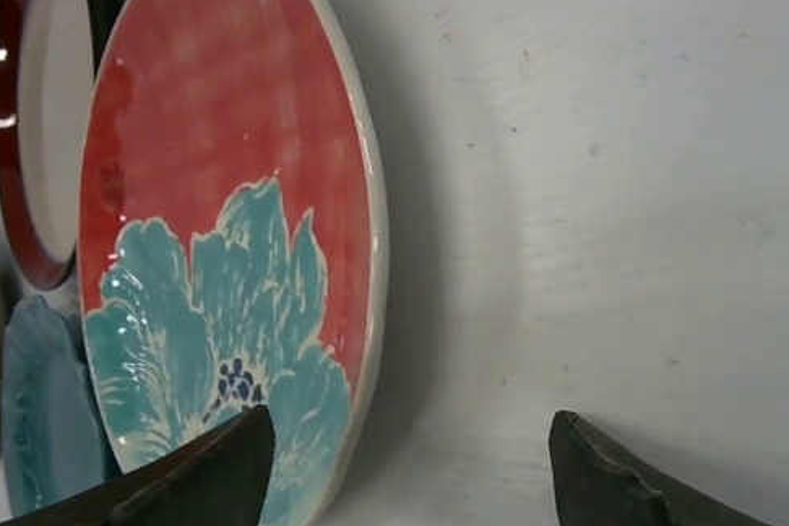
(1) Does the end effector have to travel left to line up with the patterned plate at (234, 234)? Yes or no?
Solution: yes
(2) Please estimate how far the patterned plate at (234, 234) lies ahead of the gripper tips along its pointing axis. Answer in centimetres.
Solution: Measured along the approach axis, the fingertips are short of the patterned plate at (234, 234) by 9.9 cm.
